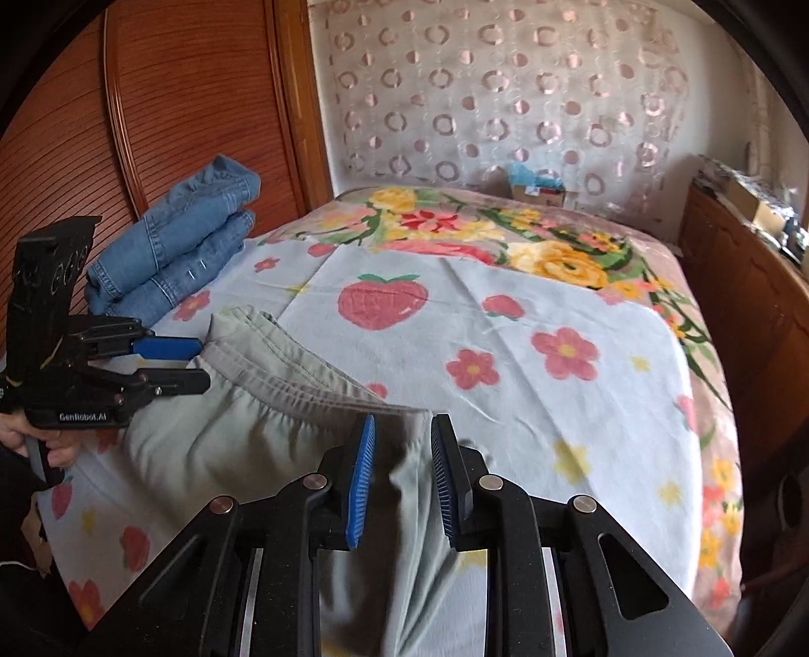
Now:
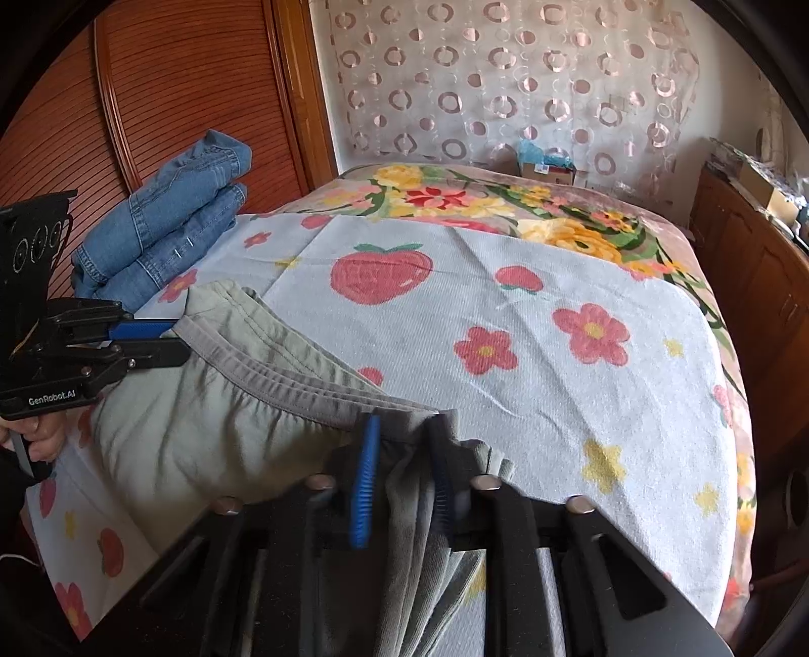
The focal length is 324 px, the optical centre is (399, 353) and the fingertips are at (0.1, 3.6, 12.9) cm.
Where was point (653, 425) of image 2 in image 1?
[617, 430]
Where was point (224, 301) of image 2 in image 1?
[244, 325]
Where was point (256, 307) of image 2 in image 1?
[273, 329]
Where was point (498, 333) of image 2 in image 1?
[484, 354]
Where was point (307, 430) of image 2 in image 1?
[320, 437]
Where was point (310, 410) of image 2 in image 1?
[324, 419]
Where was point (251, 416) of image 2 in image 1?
[277, 427]
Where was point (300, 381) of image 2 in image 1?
[316, 395]
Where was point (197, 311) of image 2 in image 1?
[221, 336]
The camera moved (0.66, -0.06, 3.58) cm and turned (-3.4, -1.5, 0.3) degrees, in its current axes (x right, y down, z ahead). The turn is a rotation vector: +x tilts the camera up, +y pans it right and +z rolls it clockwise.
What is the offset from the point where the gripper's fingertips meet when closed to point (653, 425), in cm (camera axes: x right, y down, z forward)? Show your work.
Match in image 1: (617, 430)
Lens distortion: too large to triangulate
Estimated depth: about 13.3 cm
Right of the camera: about 13.9 cm
Down from the camera: about 3.9 cm
Offset = (right, down, depth) - fingertips = (13.9, 3.9, 13.3) - (0.1, 3.6, 12.9) = (13.8, 0.3, 0.4) cm
Between the fingers? no
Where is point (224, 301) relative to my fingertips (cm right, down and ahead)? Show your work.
Match in image 1: (244, 325)
Lens distortion: too large to triangulate
Estimated depth: about 20.7 cm
Right of the camera: about -12.6 cm
Down from the camera: about -3.8 cm
Offset = (right, down, depth) - fingertips = (-12.6, -3.8, 20.7) - (0.1, 3.6, 12.9) = (-12.7, -7.4, 7.8) cm
Between the fingers? no
